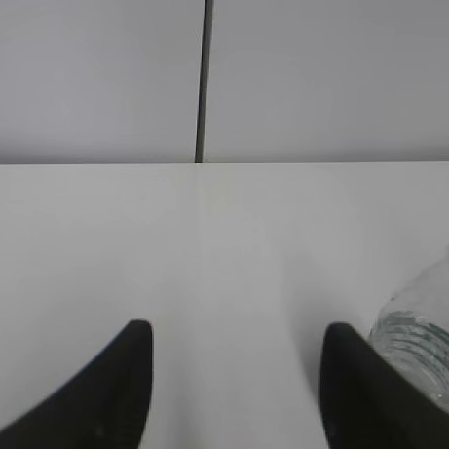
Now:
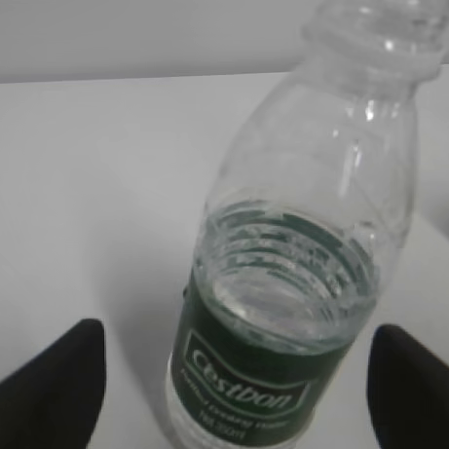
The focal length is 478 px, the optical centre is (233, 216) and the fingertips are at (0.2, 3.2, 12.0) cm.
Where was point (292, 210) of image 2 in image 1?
[435, 323]
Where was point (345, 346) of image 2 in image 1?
out of view
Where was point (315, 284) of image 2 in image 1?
[445, 373]
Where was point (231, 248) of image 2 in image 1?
[390, 337]
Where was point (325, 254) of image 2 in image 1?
out of view
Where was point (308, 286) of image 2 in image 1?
[440, 373]
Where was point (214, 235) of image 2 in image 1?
[380, 328]
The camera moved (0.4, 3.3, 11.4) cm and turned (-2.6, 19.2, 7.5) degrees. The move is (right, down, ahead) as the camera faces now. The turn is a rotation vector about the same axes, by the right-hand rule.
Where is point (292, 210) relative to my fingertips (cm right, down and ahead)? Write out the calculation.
Same point in image 1: (435, 323)
Lens distortion: small
With the camera's turn undone = (435, 323) rotated by (2.6, -19.2, -7.5) degrees = (273, 278)
Shift in y = 278 - 210 = 68 px
Pixels from centre = 278 - 216 = 62 px
Depth = (focal length · move down - pixels from centre · move ahead) / shift = (478 · 3.3 - 62 · 11.4) / 68 = (1577.4 - 706.8) / 68 = 870.6 / 68 = 12.8 cm
Right of the camera = (x - centre x) · depth / focal length = (292 - 233) · 12.8 / 478 = 1.6 cm
Down from the camera = (y - centre y) · depth / focal length = (210 - 216) · 12.8 / 478 = -0.2 cm
Offset = (right, down, depth) - fingertips = (1.6, -0.2, 12.8) - (0.2, 3.2, 12.0) = (1.4, -3.4, 0.8) cm
Would the fingertips close on that exact spot? no
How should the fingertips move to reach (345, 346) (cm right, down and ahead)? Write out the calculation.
Same point in image 1: out of view, so can't triangulate
Estimated depth ≈ 13.4 cm
Right of the camera = (x - centre x) · depth / focal length = (345 - 233) · 13.4 / 478 = 3.1 cm
Down from the camera = (y - centre y) · depth / focal length = (346 - 216) · 13.4 / 478 = 3.6 cm
Offset = (right, down, depth) - fingertips = (3.1, 3.6, 13.4) - (0.2, 3.2, 12.0) = (2.9, 0.4, 1.4) cm
Would the fingertips close on that exact spot? maybe
